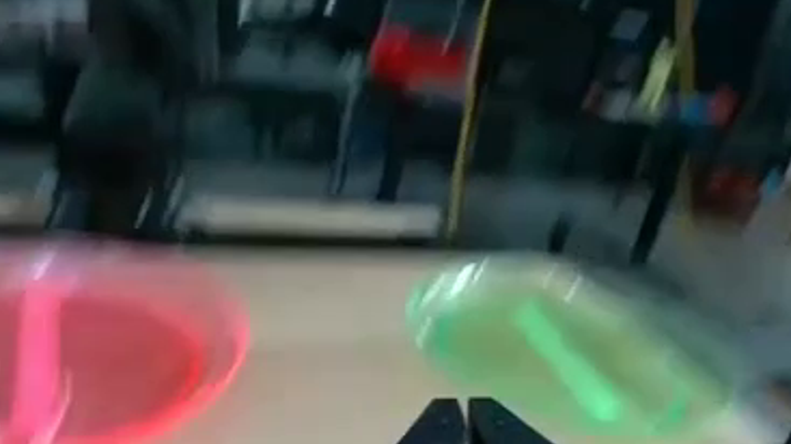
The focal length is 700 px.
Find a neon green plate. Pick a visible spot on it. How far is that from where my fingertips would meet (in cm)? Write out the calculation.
Where the fingertips would meet: at (469, 426), depth ≈ 10.9 cm
Neon green plate: at (548, 345), depth ≈ 34.2 cm
Forward = object depth - fingertip depth = 34.2 - 10.9 = 23.3 cm
Right of the fingertips ≈ 6.1 cm
Down from the fingertips ≈ 0.0 cm
Total distance = sqrt(forward^2 + right^2 + down^2) = sqrt(23.3^2 + 6.1^2 + 0.0^2) = 24.1 cm
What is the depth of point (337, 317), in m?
0.335
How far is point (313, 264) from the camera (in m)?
0.388
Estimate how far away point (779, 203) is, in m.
4.180
